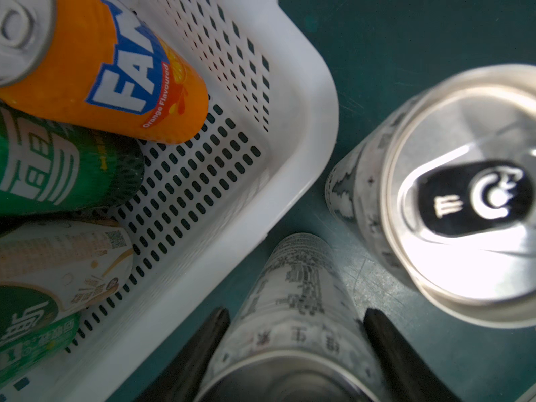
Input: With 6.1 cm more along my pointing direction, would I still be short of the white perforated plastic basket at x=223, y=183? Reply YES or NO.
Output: YES
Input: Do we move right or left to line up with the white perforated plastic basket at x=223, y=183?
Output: left
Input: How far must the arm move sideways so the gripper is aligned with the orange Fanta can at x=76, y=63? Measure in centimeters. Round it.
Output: 9 cm left
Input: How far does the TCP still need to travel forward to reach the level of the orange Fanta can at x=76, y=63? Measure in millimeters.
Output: 40 mm
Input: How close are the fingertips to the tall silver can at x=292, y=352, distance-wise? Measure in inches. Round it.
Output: 2 in
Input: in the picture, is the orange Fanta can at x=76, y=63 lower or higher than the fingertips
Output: higher
